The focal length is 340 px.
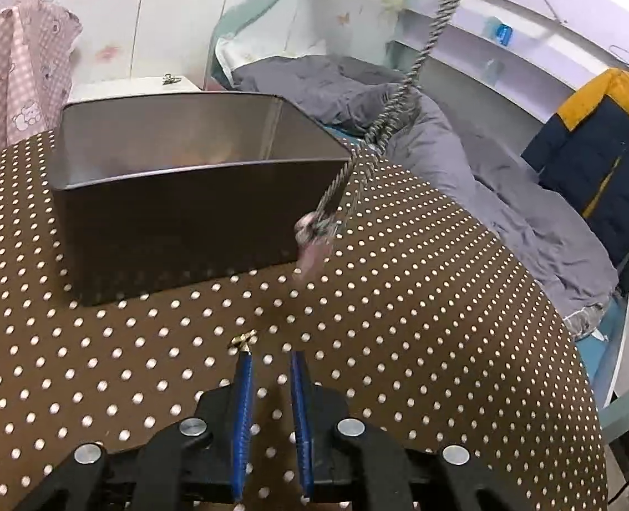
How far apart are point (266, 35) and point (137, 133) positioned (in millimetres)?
1649

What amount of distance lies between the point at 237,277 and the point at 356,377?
0.261 ft

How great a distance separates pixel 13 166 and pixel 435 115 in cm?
100.9

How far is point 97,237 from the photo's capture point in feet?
0.364

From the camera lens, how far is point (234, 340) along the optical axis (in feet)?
0.482

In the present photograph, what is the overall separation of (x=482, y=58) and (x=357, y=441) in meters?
1.926

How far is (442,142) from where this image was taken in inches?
33.41

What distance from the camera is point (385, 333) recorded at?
17.9 cm

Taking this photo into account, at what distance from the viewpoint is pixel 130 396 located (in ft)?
0.368

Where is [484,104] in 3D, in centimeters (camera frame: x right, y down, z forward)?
(90.1, -78.7, 150.1)

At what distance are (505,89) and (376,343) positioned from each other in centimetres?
176.9

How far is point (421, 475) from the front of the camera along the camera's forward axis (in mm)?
64

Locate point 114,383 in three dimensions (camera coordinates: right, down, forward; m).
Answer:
(-0.079, 0.051, 0.113)

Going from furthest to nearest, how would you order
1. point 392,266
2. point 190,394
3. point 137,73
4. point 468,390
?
point 137,73
point 392,266
point 468,390
point 190,394

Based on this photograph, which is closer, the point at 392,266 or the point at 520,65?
the point at 392,266

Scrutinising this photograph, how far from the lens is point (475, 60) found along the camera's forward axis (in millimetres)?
1446

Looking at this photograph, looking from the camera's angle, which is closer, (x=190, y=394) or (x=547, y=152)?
(x=190, y=394)

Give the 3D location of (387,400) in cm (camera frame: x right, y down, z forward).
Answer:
(3.6, 6.7, 14.9)

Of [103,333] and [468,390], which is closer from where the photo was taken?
[103,333]

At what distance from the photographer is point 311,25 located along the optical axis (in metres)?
1.535

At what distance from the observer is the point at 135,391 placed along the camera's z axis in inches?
4.50

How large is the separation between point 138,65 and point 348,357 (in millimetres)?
1623

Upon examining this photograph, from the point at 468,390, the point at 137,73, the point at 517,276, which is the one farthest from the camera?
the point at 137,73
